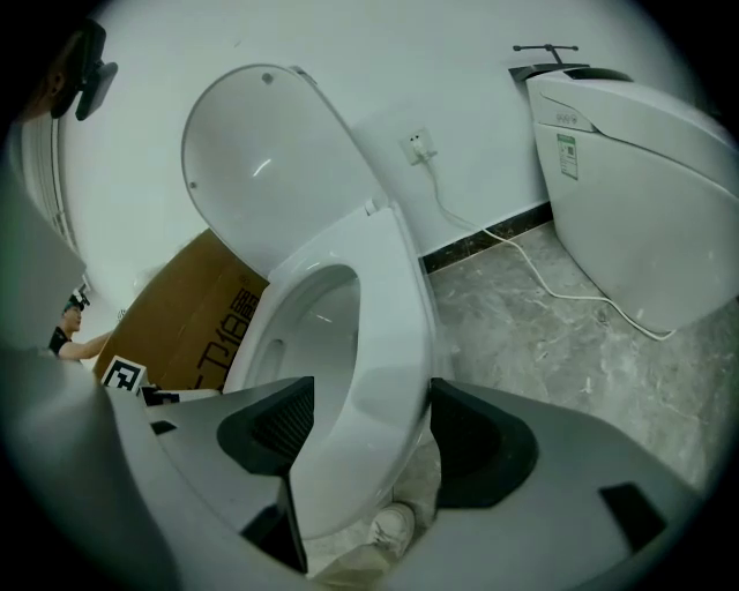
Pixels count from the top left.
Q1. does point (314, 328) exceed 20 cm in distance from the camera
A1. Yes.

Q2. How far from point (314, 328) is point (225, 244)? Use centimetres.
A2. Approximately 30.0 cm.

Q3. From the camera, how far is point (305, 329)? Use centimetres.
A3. Approximately 37.6 cm.

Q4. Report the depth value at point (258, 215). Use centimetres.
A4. Approximately 30.4 cm.

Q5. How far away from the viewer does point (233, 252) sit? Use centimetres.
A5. Approximately 35.7 cm.

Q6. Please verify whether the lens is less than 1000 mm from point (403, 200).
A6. Yes.

